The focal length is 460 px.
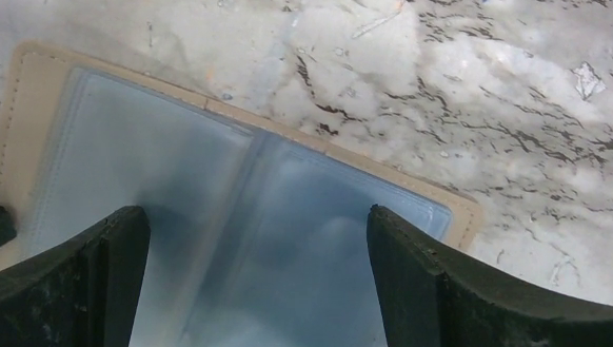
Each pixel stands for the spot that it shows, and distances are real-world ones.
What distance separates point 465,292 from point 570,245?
10.7cm

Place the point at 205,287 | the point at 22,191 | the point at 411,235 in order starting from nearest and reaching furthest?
1. the point at 411,235
2. the point at 22,191
3. the point at 205,287

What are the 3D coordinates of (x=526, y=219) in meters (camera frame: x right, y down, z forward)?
(0.075, 0.016, 0.163)

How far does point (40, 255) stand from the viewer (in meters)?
0.097

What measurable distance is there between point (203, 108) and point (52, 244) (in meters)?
0.070

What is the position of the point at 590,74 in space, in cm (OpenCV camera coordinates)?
(9.0, -3.2, 15.0)

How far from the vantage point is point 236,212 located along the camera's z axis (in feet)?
0.510

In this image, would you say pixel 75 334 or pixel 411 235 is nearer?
pixel 75 334

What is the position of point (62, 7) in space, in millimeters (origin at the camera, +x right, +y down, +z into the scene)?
(-81, -55, 143)

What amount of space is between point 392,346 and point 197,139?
8.4cm

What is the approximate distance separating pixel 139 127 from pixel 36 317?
0.077 meters

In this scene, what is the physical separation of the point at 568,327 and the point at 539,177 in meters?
0.121

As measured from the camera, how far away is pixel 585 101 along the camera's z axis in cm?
15.2

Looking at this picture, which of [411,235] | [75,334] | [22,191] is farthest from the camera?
[22,191]

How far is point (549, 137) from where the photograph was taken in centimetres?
15.5

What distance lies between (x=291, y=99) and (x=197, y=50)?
0.035 meters

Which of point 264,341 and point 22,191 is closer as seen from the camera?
point 22,191

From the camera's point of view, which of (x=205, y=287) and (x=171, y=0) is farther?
(x=205, y=287)

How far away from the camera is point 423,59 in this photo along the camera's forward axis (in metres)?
0.148

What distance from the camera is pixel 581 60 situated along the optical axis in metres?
0.149

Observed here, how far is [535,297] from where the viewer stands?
0.252 feet

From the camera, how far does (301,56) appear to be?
0.148 meters

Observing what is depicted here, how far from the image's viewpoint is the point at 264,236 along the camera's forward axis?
158 mm
